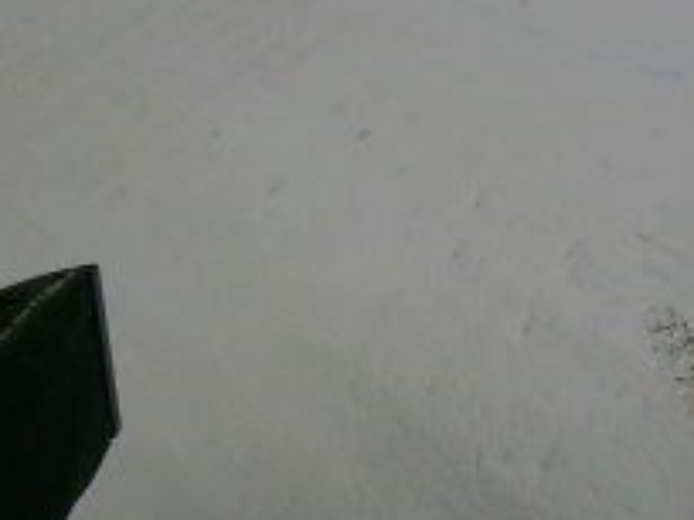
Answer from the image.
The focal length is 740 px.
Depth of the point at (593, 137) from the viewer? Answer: roughly 21.0 centimeters
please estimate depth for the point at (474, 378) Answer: roughly 16.2 centimeters
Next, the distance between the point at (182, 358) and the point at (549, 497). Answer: roughly 8.6 centimeters
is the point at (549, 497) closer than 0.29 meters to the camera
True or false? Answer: true
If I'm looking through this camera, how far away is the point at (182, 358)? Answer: roughly 17.1 centimeters
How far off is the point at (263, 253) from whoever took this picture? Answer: roughly 19.0 centimeters
